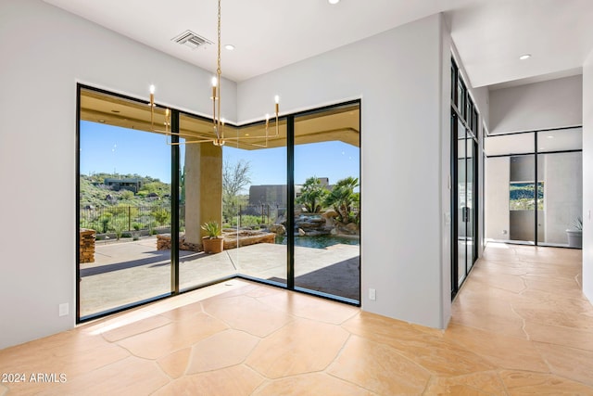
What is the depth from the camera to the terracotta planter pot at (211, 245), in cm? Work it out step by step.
Edge pixels: (202, 244), (223, 244)
Physical span across the view ~ 35.2 cm
Apparent span = 223 - 202 = 21 px
Focal length ~ 290 px
Distance from the camera = focal length * physical span / apparent span = 290 * 35.2 / 21 = 486.1 cm
